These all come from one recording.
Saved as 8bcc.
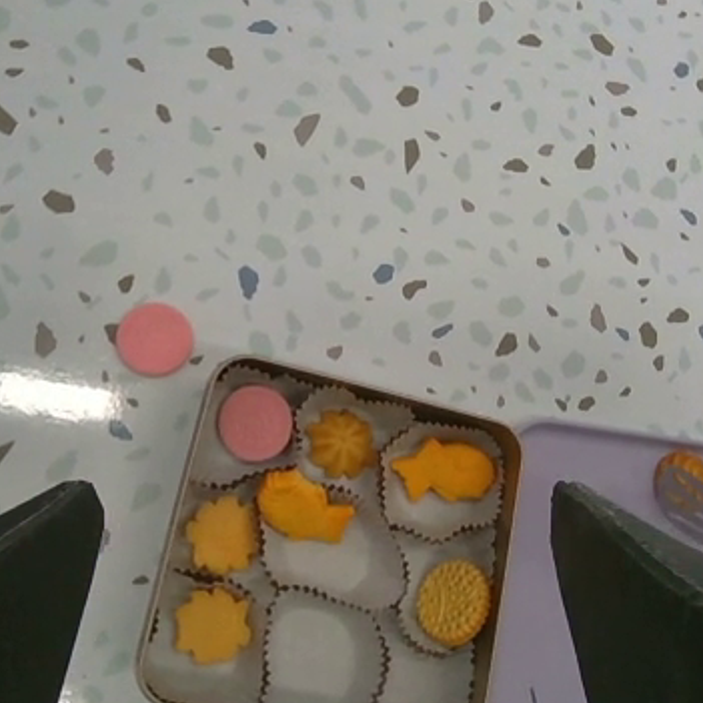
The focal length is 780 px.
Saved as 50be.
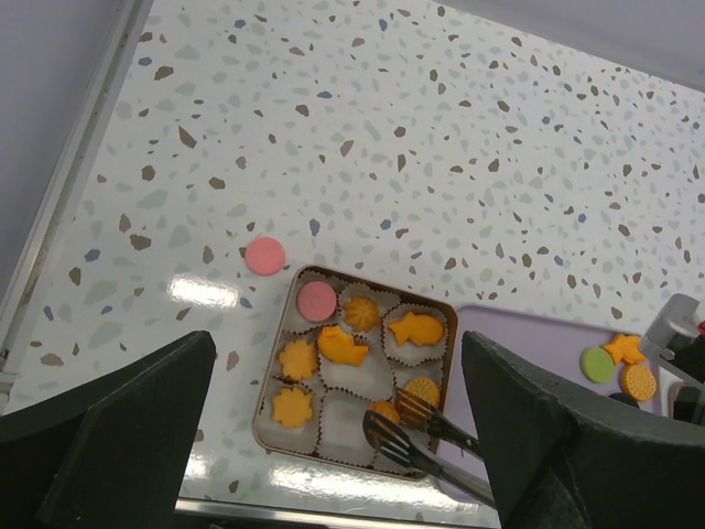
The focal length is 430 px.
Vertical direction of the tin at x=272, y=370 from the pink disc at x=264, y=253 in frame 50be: down
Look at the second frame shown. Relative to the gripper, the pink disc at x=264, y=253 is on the left.
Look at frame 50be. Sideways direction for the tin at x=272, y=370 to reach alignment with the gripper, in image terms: right.
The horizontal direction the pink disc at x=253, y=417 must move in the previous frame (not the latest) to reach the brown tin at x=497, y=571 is right.
